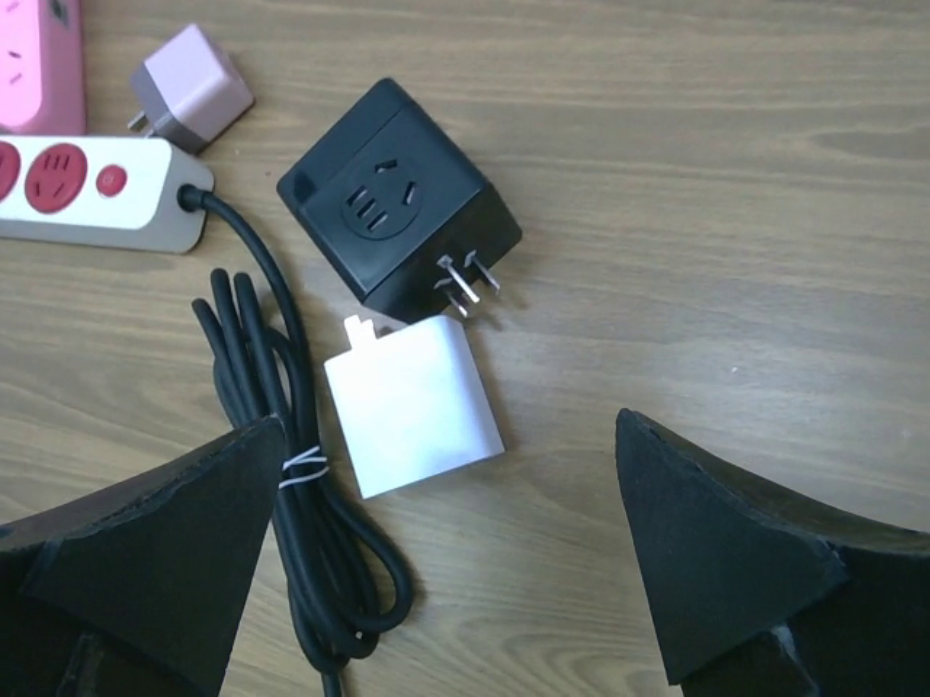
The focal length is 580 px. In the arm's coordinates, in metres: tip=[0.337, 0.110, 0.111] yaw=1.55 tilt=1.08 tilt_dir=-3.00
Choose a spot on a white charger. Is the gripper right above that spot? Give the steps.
White charger: at (409, 391)
Spot straight below the gripper: (517, 436)
Gap right in the picture ≈ -0.033 m
Gap up in the picture ≈ 0.016 m
Picture right, in the arm's axes = (cos(yaw), sin(yaw)) = (cos(1.55), sin(1.55)) = (0.021, 1.000)
Picture up, in the arm's axes = (-sin(yaw), cos(yaw)) = (-1.000, 0.021)
Move = gap right × picture right + gap up × picture up = -0.033 × (0.021, 1.000) + 0.016 × (-1.000, 0.021) = (-0.017, -0.033) m
Target = tip + move = (0.337, 0.110) + (-0.017, -0.033) = (0.320, 0.077) m
Length of the move = √((-0.017)² + (-0.033)²) = 0.037 m
Lined up (within 0.02 m)? 0.037 ≥ 0.02, so no
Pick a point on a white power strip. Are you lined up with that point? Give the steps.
White power strip: at (102, 192)
Spot straight below the gripper: (517, 436)
Gap right in the picture ≈ -0.185 m
Gap up in the picture ≈ 0.115 m
Picture right, in the arm's axes = (cos(yaw), sin(yaw)) = (cos(1.55), sin(1.55)) = (0.021, 1.000)
Picture up, in the arm's axes = (-sin(yaw), cos(yaw)) = (-1.000, 0.021)
Move = gap right × picture right + gap up × picture up = -0.185 × (0.021, 1.000) + 0.115 × (-1.000, 0.021) = (-0.119, -0.183) m
Target = tip + move = (0.337, 0.110) + (-0.119, -0.183) = (0.218, -0.073) m
Length of the move = √((-0.119)² + (-0.183)²) = 0.218 m
Lined up (within 0.02 m)? 0.218 ≥ 0.02, so no
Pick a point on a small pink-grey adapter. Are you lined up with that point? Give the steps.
Small pink-grey adapter: at (192, 93)
Spot straight below the gripper: (517, 436)
Gap right in the picture ≈ -0.141 m
Gap up in the picture ≈ 0.159 m
Picture right, in the arm's axes = (cos(yaw), sin(yaw)) = (cos(1.55), sin(1.55)) = (0.021, 1.000)
Picture up, in the arm's axes = (-sin(yaw), cos(yaw)) = (-1.000, 0.021)
Move = gap right × picture right + gap up × picture up = -0.141 × (0.021, 1.000) + 0.159 × (-1.000, 0.021) = (-0.162, -0.138) m
Target = tip + move = (0.337, 0.110) + (-0.162, -0.138) = (0.175, -0.028) m
Length of the move = √((-0.162)² + (-0.138)²) = 0.213 m
Lined up (within 0.02 m)? 0.213 ≥ 0.02, so no
